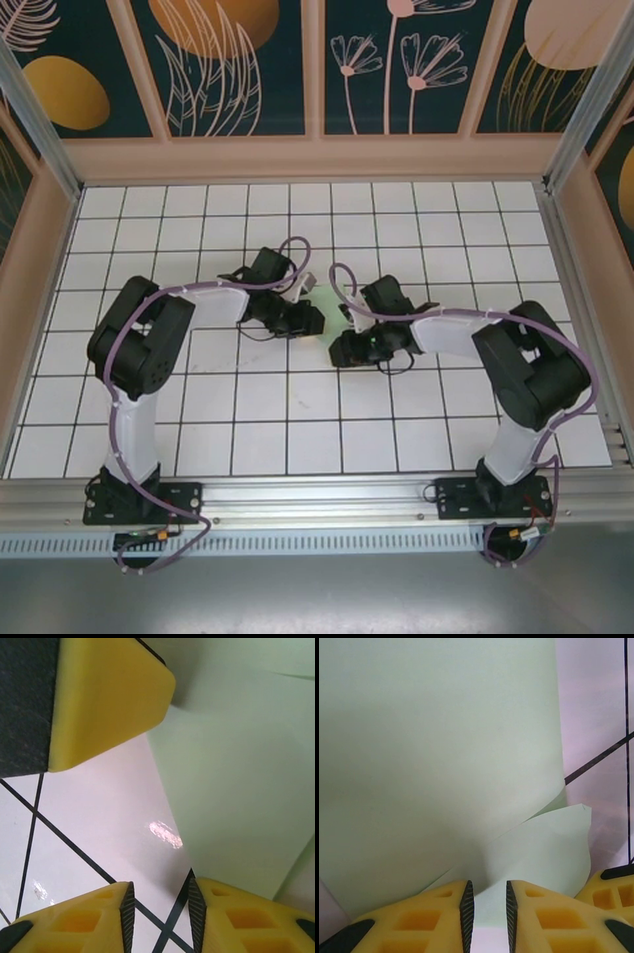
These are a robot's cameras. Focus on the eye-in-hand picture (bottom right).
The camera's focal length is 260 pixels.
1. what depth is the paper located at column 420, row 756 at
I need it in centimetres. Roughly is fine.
8 centimetres
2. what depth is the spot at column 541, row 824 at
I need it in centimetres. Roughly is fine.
12 centimetres
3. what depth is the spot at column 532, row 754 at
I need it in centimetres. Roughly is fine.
11 centimetres
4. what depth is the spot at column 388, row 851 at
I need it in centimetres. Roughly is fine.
7 centimetres
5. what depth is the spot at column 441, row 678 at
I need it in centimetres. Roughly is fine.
8 centimetres
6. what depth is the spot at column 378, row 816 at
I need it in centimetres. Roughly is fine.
7 centimetres
